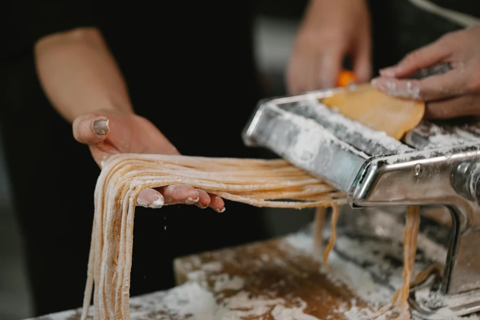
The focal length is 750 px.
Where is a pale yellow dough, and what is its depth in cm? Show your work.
Location: (377, 110)
Edge pixels: (322, 99), (419, 120)
Size in the image = √((419 − 322)² + (120 − 99)²) = 99 px
Physical size ≈ 9.0 cm
Distance = focal length × physical size ÷ size in the image = 750 × 9.0 ÷ 99 = 68.2 cm
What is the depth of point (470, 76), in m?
0.651
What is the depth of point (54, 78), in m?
0.755
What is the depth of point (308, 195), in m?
0.668
